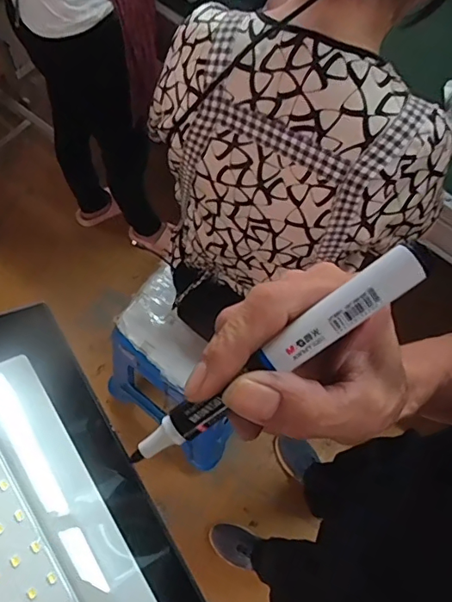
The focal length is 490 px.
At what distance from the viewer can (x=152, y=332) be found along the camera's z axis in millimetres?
1009

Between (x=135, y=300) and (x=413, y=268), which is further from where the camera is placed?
(x=135, y=300)

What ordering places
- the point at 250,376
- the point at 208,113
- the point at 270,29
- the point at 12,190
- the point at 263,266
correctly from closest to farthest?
the point at 250,376
the point at 270,29
the point at 208,113
the point at 263,266
the point at 12,190

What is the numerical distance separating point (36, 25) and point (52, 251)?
3.054ft

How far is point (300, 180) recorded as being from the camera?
610 mm

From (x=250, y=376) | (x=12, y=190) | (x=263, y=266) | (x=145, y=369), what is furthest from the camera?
(x=12, y=190)

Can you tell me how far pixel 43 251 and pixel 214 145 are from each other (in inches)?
53.00

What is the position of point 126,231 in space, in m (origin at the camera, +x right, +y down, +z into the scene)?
(-0.351, -0.237, 1.701)

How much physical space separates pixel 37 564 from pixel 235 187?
1.826ft

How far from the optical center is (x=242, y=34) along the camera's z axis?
591mm

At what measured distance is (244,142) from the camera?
2.034ft

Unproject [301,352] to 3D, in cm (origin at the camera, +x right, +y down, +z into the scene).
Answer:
(2.7, 2.0, 18.1)

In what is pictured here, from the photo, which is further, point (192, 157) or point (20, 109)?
point (20, 109)

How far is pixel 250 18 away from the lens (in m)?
0.593

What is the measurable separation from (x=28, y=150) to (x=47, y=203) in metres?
0.200

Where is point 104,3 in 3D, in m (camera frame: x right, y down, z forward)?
(-0.237, -0.565, 0.970)

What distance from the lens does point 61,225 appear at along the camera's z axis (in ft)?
5.881

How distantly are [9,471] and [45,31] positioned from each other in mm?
1045

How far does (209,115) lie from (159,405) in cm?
80.3

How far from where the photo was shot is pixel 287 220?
0.649 m

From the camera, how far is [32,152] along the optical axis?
177.9cm

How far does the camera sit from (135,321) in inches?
40.06
